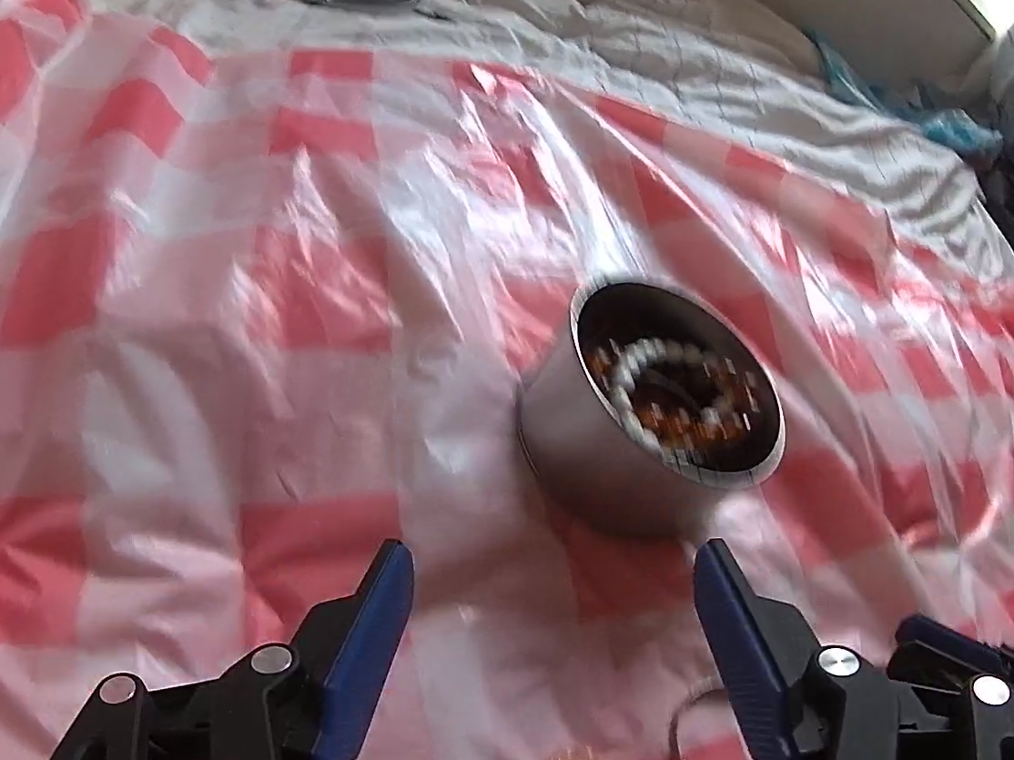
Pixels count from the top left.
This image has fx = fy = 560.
### Before I pick it up, is the round metal tin wider than 4.3 centimeters? Answer yes or no.
Yes

### Say which is more distant from the camera: the red-and-white checked plastic sheet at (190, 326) or the rumpled white quilt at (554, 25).
The rumpled white quilt

